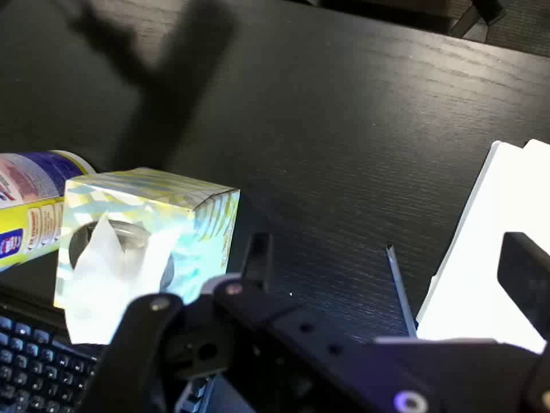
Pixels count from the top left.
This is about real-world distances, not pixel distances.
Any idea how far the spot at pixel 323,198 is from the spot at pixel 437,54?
7.3 in
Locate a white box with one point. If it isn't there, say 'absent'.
510,199
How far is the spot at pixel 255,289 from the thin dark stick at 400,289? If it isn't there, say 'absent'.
14.3 in
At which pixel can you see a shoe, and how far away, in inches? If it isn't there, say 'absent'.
absent
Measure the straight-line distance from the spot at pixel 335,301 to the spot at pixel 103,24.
15.4 in
